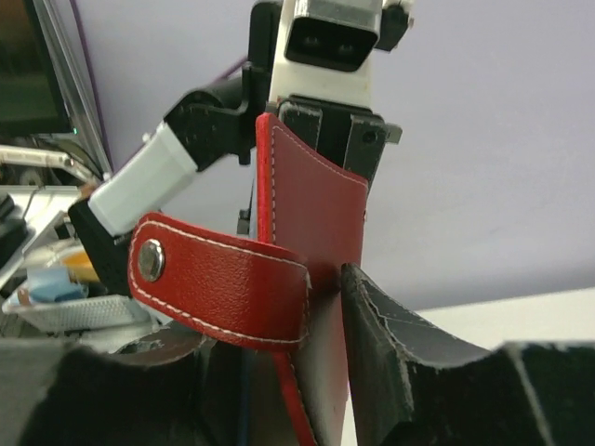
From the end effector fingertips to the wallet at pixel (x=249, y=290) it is 0.066 m.
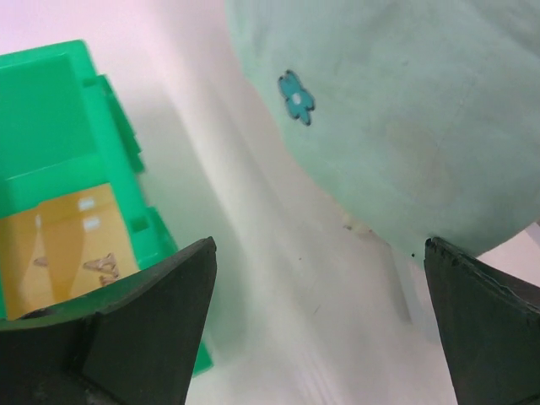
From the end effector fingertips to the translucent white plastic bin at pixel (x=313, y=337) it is 0.081 m.
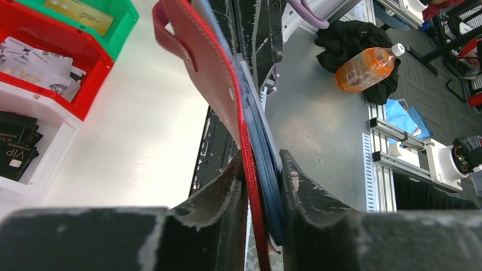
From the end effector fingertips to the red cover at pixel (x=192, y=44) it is 0.065 m.
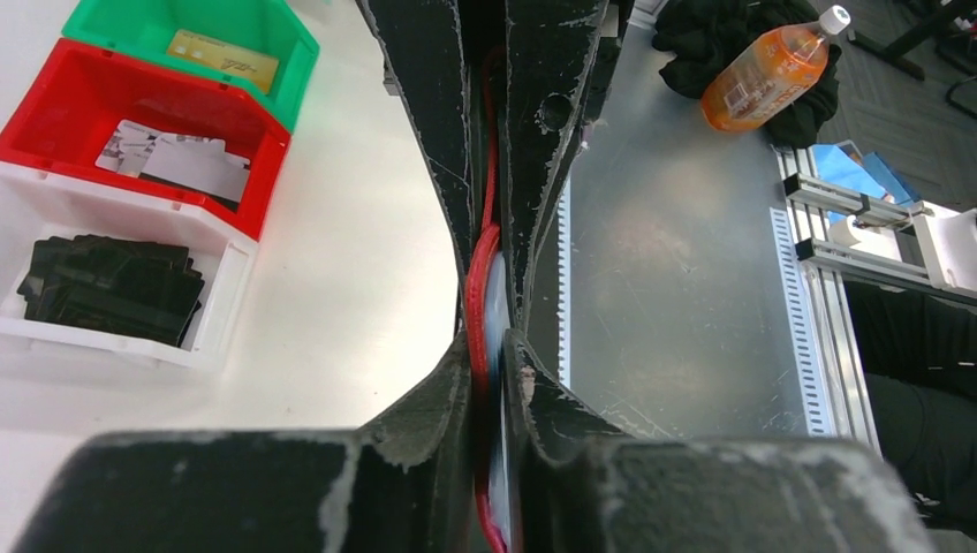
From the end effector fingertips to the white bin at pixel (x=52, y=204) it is 0.428 m.
